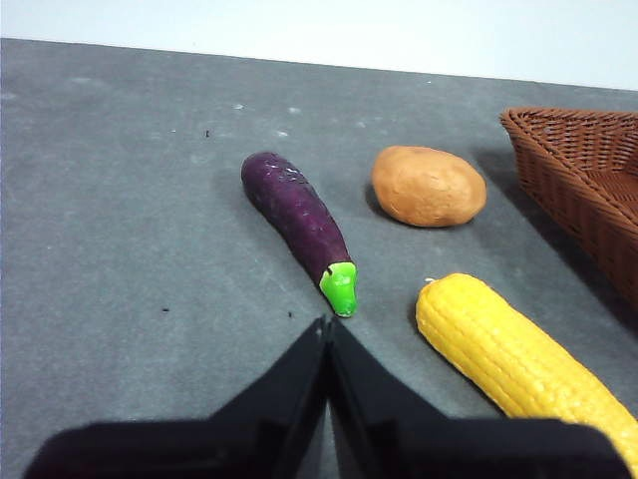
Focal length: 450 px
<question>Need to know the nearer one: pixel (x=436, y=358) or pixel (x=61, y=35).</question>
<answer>pixel (x=436, y=358)</answer>
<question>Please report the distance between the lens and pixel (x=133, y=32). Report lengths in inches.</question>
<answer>25.5</answer>
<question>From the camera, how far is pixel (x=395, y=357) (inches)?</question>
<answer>10.1</answer>
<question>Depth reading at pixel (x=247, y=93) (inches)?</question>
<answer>22.3</answer>
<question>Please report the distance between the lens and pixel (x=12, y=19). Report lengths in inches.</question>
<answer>24.4</answer>
